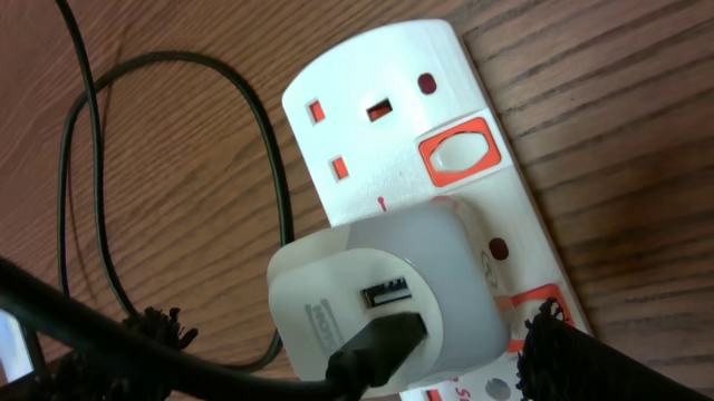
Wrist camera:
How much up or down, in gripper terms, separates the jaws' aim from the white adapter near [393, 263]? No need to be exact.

Up: 2 cm

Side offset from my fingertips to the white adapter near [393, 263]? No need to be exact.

Right: 1 cm

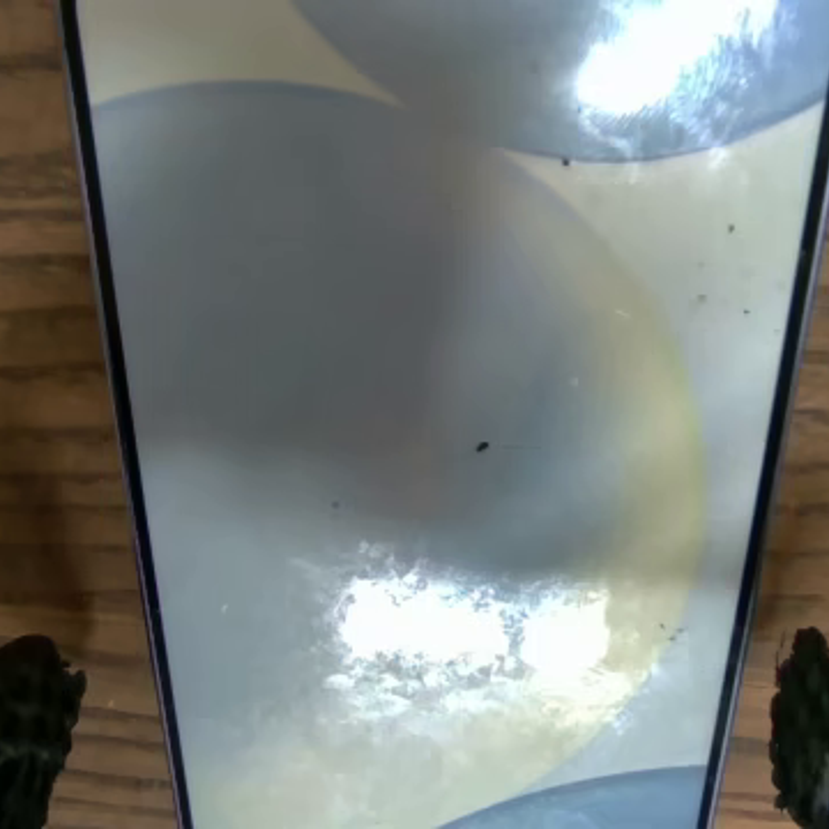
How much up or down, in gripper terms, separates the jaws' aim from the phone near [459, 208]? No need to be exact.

Up: 6 cm

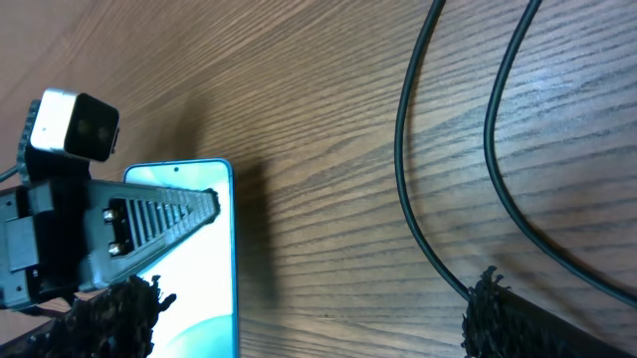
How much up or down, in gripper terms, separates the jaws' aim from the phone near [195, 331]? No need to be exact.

Down: 10 cm

